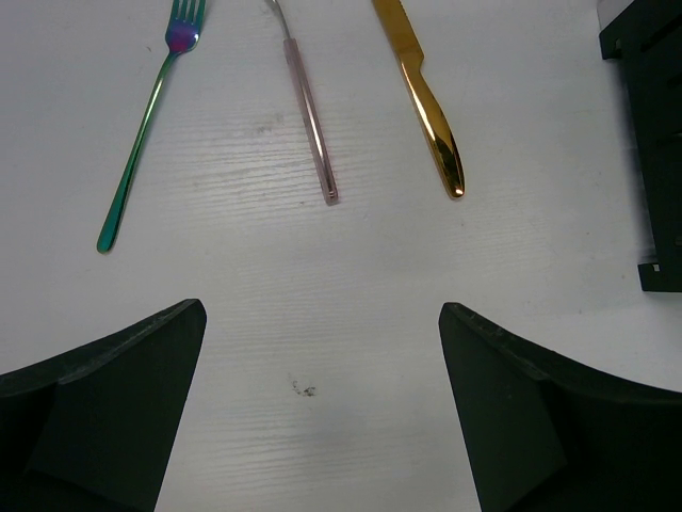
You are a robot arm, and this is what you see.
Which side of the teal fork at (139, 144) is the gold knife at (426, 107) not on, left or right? Left.
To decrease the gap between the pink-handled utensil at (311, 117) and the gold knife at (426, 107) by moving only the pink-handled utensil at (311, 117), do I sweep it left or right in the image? Right.
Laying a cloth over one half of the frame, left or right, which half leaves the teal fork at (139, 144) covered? Left.
